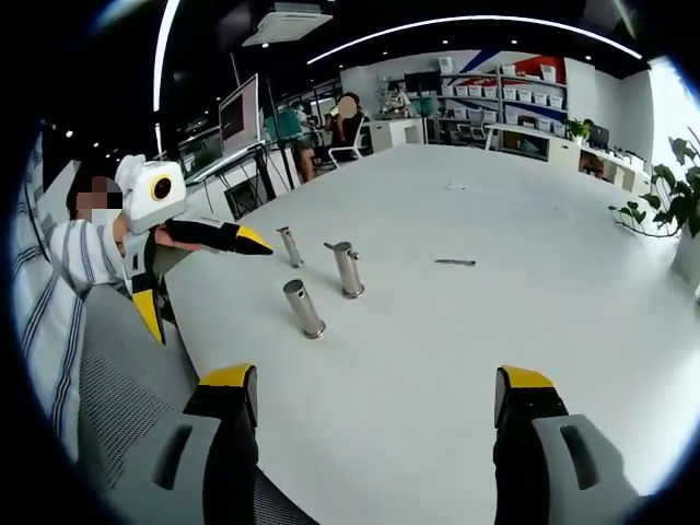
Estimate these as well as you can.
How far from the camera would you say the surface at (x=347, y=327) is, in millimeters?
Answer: Approximately 234 millimeters.
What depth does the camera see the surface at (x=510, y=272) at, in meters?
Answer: Approximately 0.253 meters.
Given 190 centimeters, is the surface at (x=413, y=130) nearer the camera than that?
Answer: No.
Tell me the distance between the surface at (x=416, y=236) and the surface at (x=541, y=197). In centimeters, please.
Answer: Approximately 36.4 centimeters.
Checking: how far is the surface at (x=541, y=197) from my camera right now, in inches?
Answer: Approximately 16.2 inches.
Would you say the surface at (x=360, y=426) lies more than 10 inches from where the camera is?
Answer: No.
